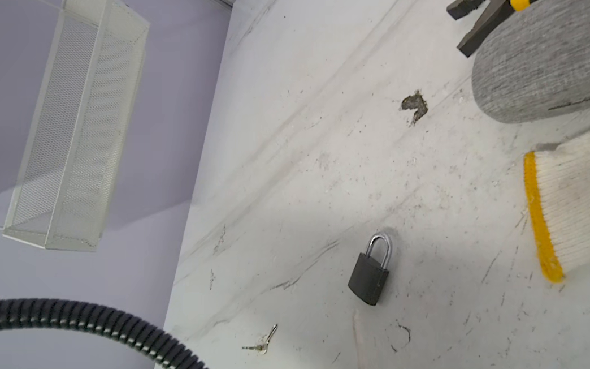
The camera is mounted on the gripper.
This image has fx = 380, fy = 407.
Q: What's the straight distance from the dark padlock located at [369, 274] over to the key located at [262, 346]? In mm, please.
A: 187
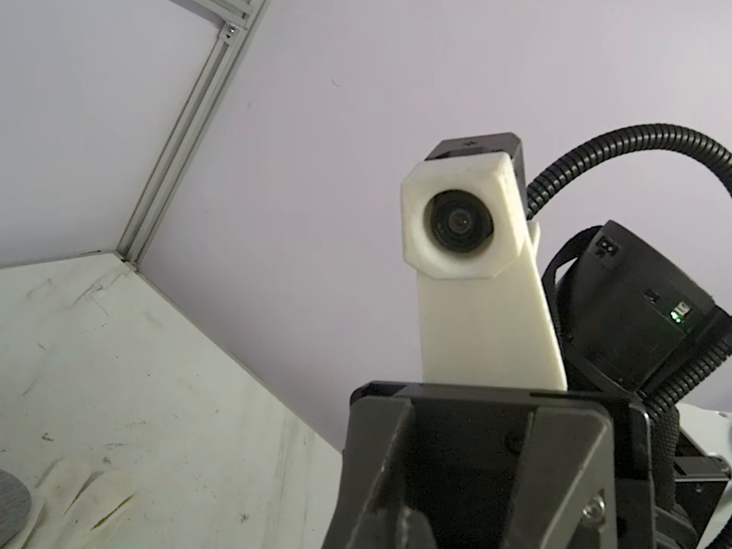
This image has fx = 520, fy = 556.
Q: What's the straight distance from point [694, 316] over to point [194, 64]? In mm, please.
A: 713
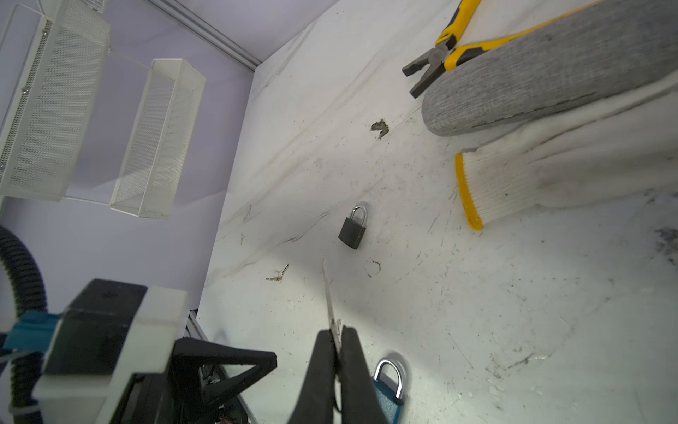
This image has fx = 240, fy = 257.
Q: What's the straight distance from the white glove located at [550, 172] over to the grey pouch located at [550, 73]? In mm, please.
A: 64
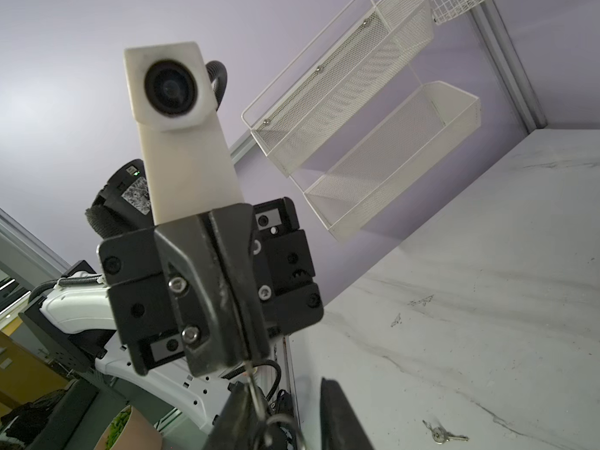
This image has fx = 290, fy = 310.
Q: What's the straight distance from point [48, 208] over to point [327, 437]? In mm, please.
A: 776
